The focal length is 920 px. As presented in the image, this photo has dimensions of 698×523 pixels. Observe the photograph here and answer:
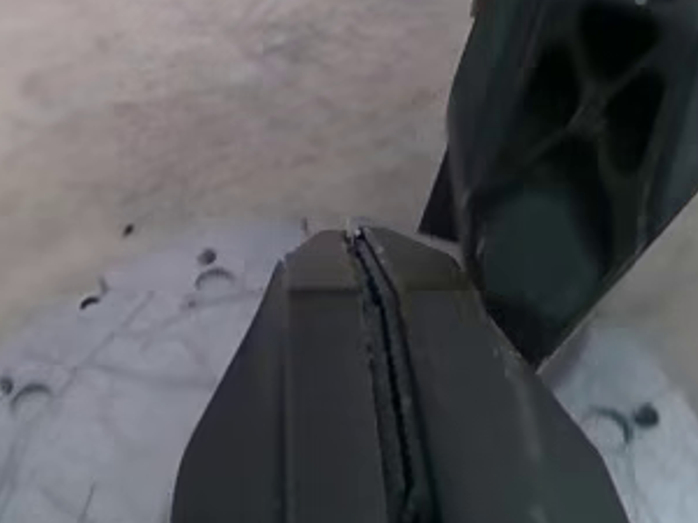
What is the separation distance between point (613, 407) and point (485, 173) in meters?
0.045

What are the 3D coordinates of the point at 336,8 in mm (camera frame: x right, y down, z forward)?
(-3, -64, 226)

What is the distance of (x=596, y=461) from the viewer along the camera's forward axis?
0.220 ft

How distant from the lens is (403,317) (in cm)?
7.5

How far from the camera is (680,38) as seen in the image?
9.5 centimetres

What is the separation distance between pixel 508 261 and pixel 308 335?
0.117ft

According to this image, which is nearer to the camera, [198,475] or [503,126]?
[198,475]

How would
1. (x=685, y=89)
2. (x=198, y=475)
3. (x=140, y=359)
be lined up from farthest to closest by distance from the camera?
(x=140, y=359) → (x=685, y=89) → (x=198, y=475)

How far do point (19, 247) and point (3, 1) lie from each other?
3.90 inches

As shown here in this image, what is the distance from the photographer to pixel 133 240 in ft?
0.562

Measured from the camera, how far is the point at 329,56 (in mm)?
211

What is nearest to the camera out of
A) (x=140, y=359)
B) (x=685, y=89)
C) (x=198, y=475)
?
(x=198, y=475)

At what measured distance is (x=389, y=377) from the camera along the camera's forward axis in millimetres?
70

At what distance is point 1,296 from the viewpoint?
0.162m

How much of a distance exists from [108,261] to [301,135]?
5.0 centimetres

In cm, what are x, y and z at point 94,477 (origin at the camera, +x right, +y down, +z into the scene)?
(-3.1, 2.6, 10.8)

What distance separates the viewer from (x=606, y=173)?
0.097 meters

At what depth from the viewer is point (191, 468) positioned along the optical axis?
0.066 meters

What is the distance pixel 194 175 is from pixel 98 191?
2.0 cm

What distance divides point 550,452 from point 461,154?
4.7cm

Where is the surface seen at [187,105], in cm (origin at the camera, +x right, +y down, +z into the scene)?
(-3.7, -3.5, 20.0)

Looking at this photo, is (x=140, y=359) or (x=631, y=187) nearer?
(x=631, y=187)

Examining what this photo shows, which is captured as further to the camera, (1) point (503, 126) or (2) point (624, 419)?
(2) point (624, 419)
